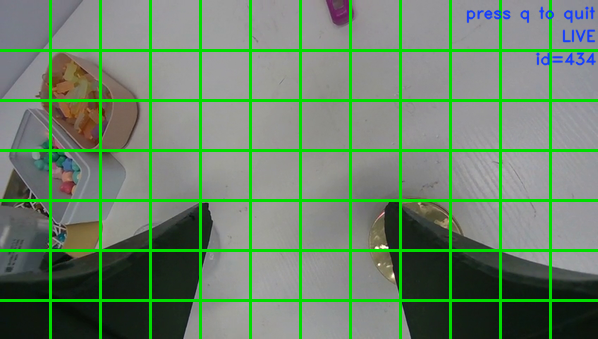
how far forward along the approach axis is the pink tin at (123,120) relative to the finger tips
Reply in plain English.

The remaining forward travel before the fingers are even with the pink tin at (123,120) is 250 mm.

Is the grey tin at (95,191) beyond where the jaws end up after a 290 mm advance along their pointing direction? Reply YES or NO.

NO.

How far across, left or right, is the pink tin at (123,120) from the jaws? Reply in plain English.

The arm's lateral step to align the jaws with the pink tin at (123,120) is 250 mm to the left.

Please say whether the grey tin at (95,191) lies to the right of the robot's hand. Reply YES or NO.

NO.

